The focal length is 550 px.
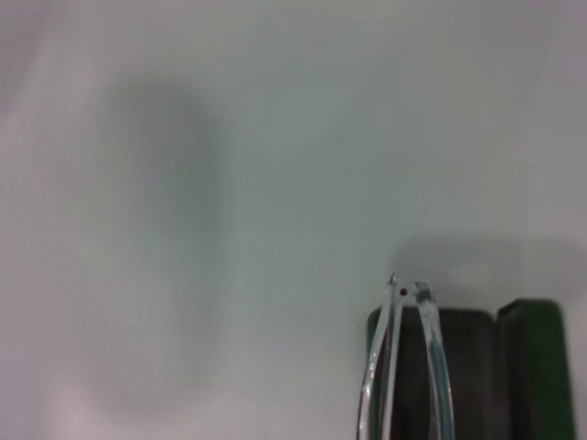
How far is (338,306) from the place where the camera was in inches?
11.22

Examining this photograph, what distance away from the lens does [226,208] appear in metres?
0.289

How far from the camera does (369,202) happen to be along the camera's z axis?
30.2 cm

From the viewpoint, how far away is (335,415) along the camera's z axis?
10.67 inches

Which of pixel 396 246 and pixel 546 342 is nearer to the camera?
pixel 546 342

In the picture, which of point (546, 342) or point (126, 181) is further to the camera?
point (126, 181)

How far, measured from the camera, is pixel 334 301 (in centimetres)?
28.5

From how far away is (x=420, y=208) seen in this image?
306mm

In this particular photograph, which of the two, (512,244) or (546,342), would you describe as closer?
(546,342)

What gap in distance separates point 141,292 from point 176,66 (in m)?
0.125

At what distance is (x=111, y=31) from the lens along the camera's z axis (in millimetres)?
305

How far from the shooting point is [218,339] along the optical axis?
272 millimetres

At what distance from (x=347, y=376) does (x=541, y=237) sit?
0.441 ft

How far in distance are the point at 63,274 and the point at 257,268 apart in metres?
0.093

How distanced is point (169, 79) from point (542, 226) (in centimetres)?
22.2

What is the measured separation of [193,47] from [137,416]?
0.194 metres

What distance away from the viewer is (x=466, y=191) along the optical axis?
313 mm

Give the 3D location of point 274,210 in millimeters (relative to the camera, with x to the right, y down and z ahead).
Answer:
(-13, -6, 293)

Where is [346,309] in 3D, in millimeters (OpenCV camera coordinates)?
(24, 45, 285)

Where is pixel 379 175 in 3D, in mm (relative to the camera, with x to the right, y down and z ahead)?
(44, -25, 307)

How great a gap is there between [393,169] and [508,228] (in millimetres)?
72
